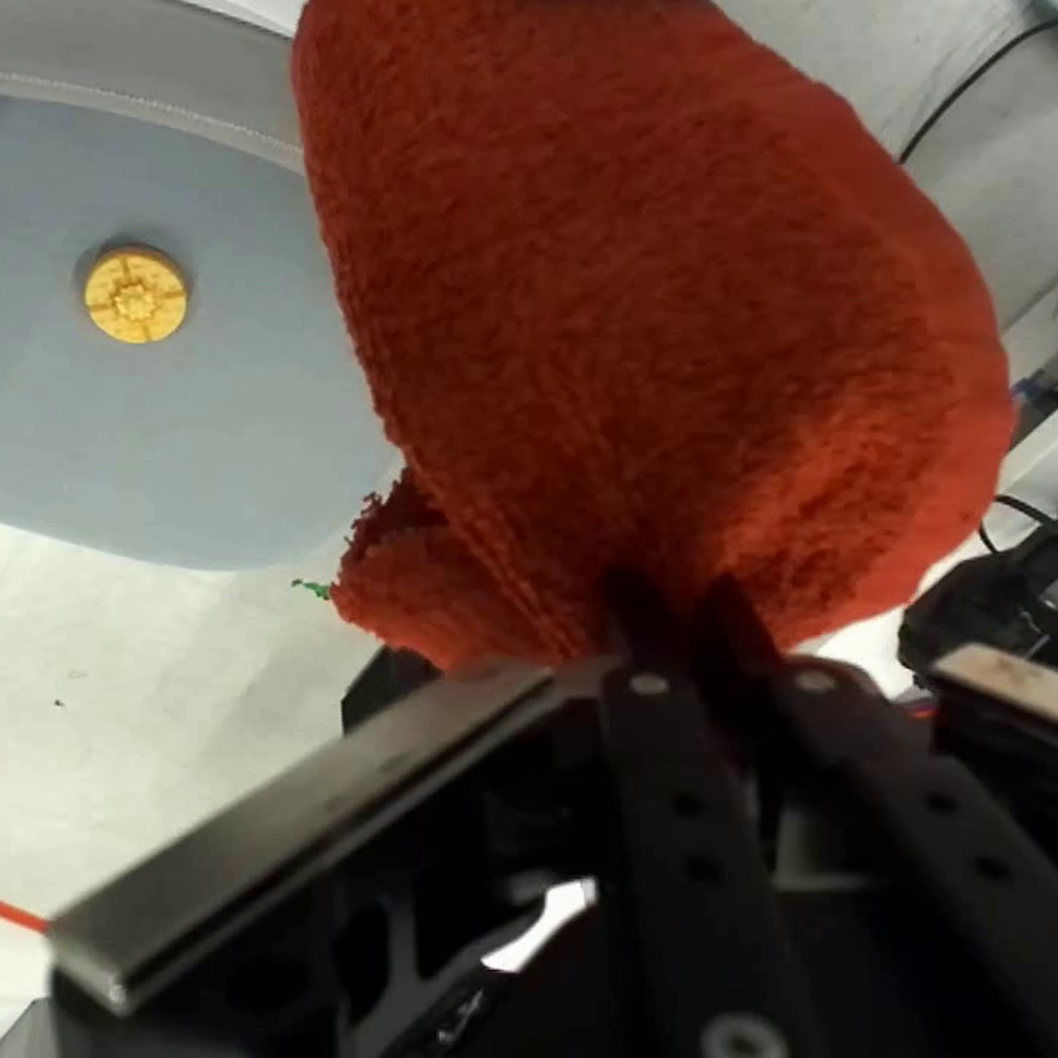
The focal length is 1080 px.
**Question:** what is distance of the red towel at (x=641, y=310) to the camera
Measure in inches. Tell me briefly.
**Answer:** It's roughly 6.8 inches from the lens.

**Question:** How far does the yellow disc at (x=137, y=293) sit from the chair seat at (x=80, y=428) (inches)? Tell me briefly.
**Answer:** About 5.5 inches, straight-line.

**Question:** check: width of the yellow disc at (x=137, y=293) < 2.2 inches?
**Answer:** nope

